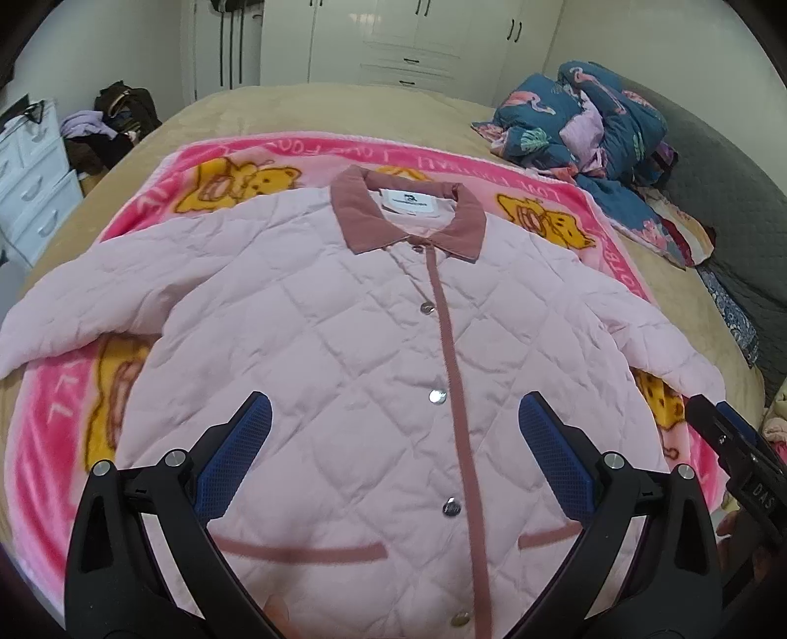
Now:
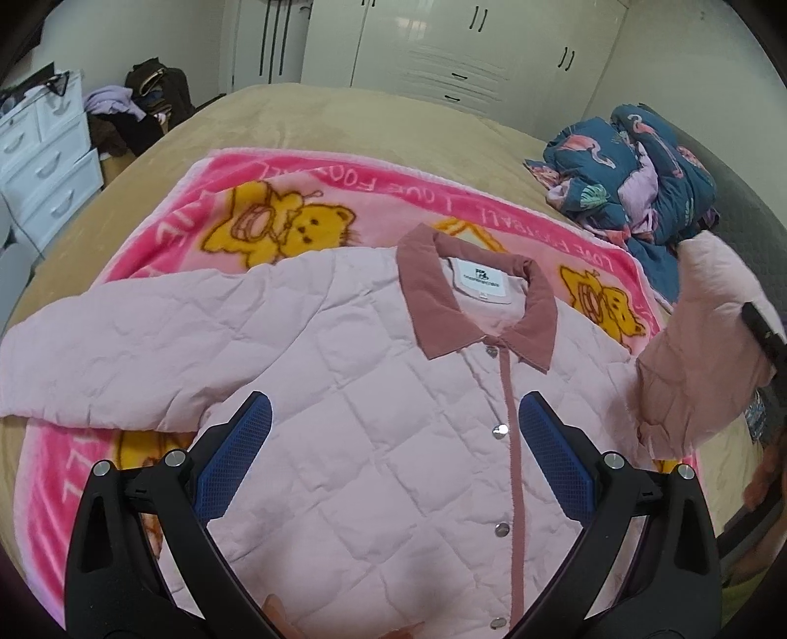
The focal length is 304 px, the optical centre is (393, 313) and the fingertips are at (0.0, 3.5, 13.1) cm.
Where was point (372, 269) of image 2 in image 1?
[308, 198]
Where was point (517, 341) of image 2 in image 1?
[442, 239]
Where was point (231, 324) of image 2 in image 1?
[195, 246]
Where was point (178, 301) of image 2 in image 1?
[155, 239]
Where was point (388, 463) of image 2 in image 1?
[318, 332]
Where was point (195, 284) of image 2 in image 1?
[167, 227]
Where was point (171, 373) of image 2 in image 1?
[146, 282]
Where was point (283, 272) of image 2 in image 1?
[237, 210]
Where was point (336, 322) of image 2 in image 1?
[278, 235]
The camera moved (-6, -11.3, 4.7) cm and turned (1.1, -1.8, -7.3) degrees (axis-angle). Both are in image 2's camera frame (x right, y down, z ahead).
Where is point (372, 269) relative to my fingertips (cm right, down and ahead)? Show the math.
Match in image 1: (308, 198)
Lens distortion: too large to triangulate
Estimated depth ≈ 34.8 cm
Right of the camera = (x - centre x) × depth / focal length = (372 - 393) × 34.8 / 304 = -2.4 cm
Down from the camera = (y - centre y) × depth / focal length = (269 - 313) × 34.8 / 304 = -5.0 cm
From the fingertips = (right, down, depth) - fingertips = (-2.4, -5.0, 34.8) - (0.0, 3.5, 13.1) = (-2.4, -8.5, 21.7) cm
Is that point where the fingertips would close? no
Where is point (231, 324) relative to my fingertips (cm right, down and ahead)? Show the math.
Match in image 1: (195, 246)
Lens distortion: too large to triangulate
Estimated depth ≈ 26.3 cm
Right of the camera ≈ -15.6 cm
Down from the camera ≈ 1.1 cm
From the fingertips = (right, down, depth) - fingertips = (-15.6, 1.1, 26.3) - (0.0, 3.5, 13.1) = (-15.6, -2.4, 13.2) cm
Is that point where the fingertips would close? no
